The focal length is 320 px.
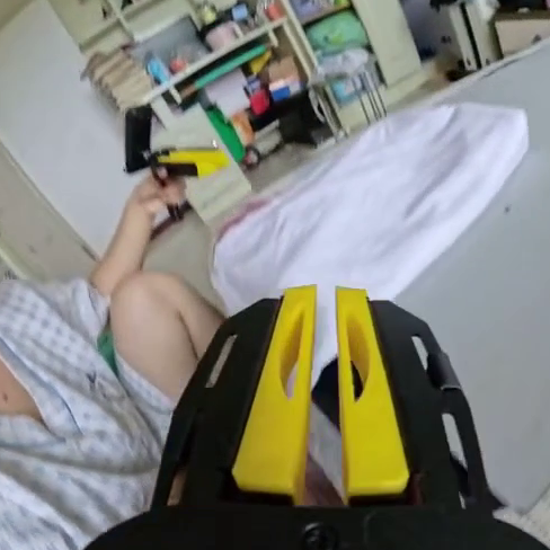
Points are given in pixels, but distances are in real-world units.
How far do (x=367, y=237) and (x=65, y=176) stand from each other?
3.002 m

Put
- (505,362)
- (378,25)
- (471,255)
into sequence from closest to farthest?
(505,362)
(471,255)
(378,25)

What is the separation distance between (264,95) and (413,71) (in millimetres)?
1266

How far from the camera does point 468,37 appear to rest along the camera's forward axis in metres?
1.546

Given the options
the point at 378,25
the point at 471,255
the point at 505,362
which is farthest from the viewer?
the point at 378,25

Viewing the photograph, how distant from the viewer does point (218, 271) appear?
474mm

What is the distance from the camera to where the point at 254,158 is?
2.802 m

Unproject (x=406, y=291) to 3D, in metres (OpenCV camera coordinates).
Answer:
(0.108, 0.013, 0.248)

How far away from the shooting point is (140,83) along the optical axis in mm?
1867

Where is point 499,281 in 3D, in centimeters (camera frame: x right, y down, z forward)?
(16.8, 0.2, 20.0)

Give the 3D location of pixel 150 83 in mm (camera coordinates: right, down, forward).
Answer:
(-876, -1281, 1893)

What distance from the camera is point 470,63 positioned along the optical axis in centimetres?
168.1

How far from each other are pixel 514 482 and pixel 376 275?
7.91 inches

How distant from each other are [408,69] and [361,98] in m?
0.514

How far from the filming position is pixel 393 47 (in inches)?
82.33

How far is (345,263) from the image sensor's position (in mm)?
316

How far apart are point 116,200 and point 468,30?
10.043ft

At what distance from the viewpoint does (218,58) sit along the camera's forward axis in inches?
79.58

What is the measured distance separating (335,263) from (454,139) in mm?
241

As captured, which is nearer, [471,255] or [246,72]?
[471,255]

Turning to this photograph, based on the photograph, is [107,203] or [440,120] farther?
[107,203]

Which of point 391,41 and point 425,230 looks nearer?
point 425,230

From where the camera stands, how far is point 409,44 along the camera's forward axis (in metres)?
2.104
